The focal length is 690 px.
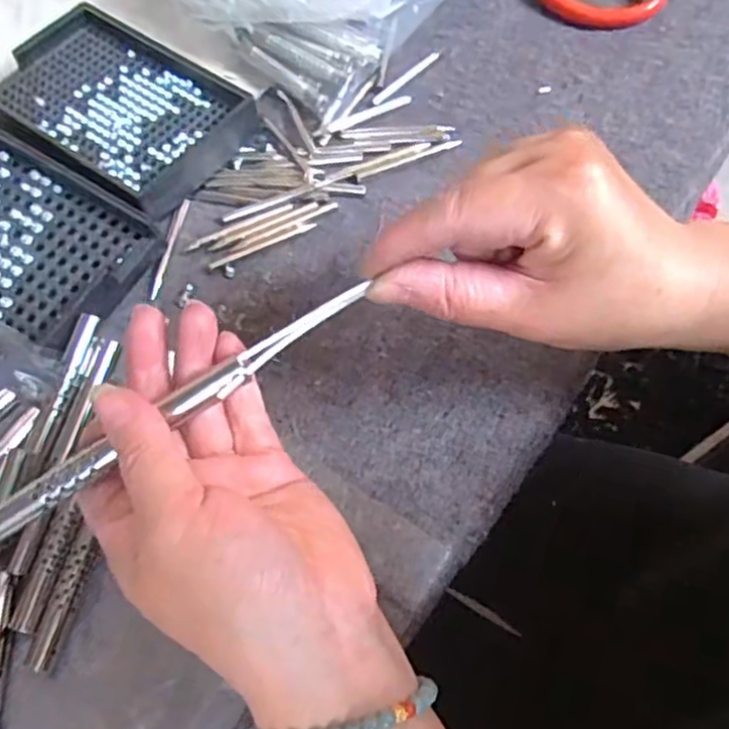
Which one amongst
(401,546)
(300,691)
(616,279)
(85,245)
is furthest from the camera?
(85,245)

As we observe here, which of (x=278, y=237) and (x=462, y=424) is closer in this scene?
(x=462, y=424)

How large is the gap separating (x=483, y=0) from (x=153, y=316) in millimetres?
325

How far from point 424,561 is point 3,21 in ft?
1.393

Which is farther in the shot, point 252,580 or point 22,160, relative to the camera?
point 22,160

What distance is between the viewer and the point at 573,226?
0.688ft

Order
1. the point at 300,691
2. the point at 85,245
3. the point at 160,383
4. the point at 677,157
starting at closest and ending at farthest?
the point at 300,691, the point at 160,383, the point at 85,245, the point at 677,157

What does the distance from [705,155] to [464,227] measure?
241mm

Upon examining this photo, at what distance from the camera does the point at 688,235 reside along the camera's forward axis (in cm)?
25.2

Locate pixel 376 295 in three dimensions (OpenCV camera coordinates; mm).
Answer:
(4, -23, 236)

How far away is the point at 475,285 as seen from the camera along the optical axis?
0.753 feet

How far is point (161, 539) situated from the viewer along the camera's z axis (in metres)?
0.194

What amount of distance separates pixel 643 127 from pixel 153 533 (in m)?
0.346

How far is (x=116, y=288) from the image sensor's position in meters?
0.335

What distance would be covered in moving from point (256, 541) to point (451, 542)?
11.7cm

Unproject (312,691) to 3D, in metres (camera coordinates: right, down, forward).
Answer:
(-0.015, 0.094, 0.191)

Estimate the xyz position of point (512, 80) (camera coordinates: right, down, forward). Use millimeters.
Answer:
(86, -165, 411)

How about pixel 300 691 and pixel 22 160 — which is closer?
pixel 300 691

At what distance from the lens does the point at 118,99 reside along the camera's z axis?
1.284ft

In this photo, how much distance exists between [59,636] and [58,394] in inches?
4.13

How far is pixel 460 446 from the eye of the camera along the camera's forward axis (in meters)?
0.307

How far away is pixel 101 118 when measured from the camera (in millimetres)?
383

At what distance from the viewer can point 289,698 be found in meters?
0.191
